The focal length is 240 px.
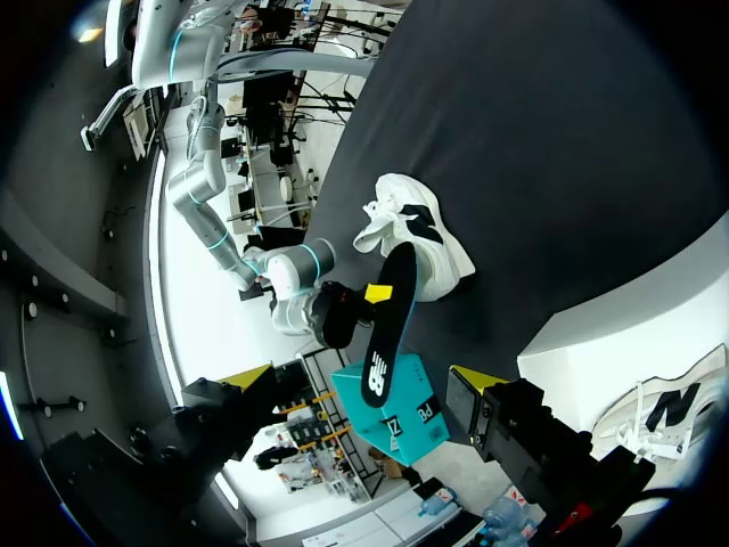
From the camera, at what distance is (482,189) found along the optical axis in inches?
13.37

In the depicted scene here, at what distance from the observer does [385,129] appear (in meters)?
0.491

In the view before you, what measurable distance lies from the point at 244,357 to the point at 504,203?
134.38 inches

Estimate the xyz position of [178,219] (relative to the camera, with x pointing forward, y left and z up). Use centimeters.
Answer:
(304.7, 305.8, 99.9)

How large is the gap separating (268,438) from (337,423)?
1.041 meters

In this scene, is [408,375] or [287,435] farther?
[287,435]

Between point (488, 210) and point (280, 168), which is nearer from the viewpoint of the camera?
point (488, 210)

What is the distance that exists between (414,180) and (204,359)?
3.462 m

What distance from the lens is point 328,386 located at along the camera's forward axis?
321.9 centimetres

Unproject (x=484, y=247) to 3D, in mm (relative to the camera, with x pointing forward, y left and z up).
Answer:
(369, -207, 54)

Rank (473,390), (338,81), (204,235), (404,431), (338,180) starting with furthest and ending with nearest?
(338,81)
(338,180)
(204,235)
(404,431)
(473,390)

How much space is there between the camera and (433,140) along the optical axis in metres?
0.390

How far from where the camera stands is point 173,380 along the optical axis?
2.163 metres

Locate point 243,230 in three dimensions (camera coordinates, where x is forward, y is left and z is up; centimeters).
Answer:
(335.1, 184.4, 75.4)

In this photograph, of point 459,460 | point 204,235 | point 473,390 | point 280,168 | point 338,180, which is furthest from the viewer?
point 280,168

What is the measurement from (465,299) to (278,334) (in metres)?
3.182

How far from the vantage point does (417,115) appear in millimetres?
398

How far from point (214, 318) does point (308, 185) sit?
7.484ft

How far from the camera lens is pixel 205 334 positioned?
9.178 ft

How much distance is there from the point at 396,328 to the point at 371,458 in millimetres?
3690

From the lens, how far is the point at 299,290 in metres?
0.573

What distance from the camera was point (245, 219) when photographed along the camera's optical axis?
3284 millimetres
